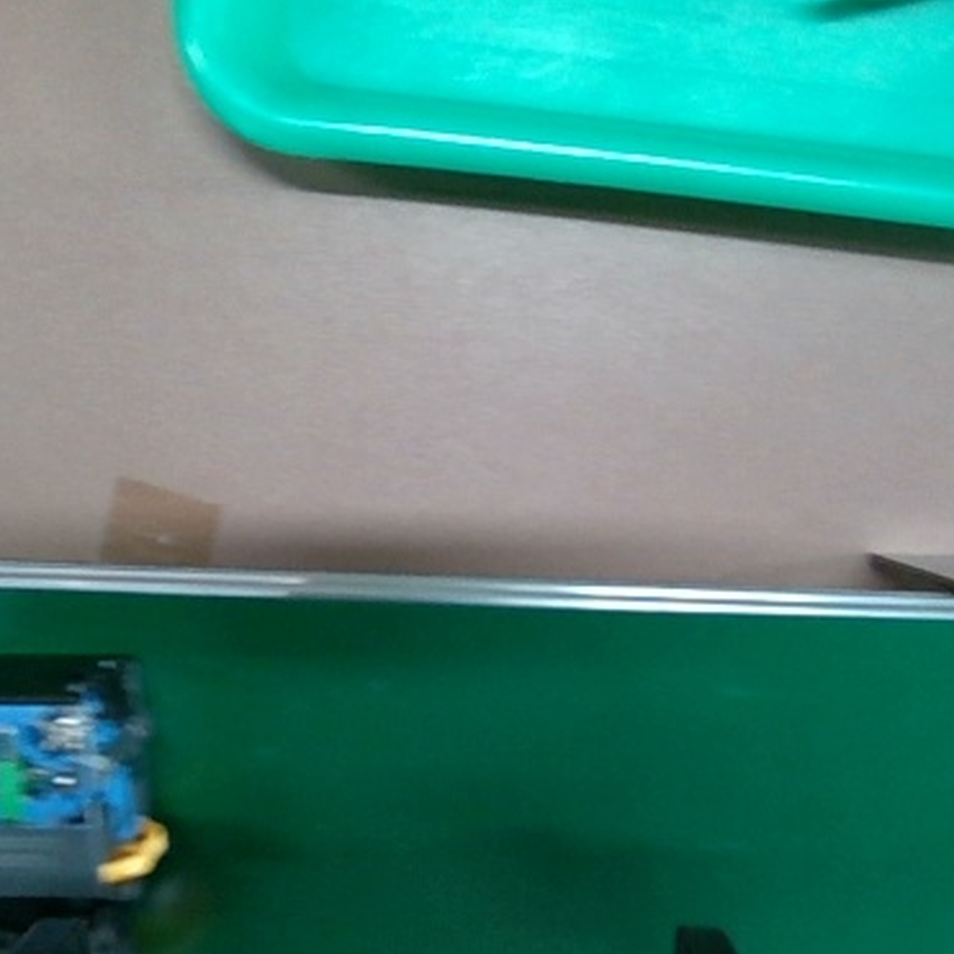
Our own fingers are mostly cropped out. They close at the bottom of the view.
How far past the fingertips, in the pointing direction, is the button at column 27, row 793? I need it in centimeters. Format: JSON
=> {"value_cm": 1.7}
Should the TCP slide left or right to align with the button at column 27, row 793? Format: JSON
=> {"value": "left"}
